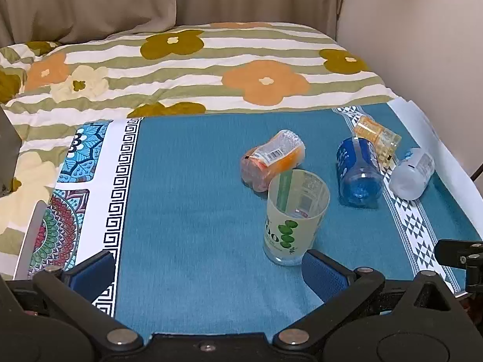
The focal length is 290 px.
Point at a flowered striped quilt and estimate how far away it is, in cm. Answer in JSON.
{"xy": [50, 89], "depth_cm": 99.8}
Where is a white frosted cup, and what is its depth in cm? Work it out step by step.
Location: (299, 196)
Edges: (266, 215), (322, 220)
Size in the image = √((322 - 266)² + (220 - 215)²) = 56 px
Actual size ≈ 5.7 cm
Depth = focal length · actual size / size in the image = 290 · 5.7 / 56 = 29.5 cm
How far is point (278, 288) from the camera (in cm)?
32.5
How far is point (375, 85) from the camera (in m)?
0.854
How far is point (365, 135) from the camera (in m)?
0.420
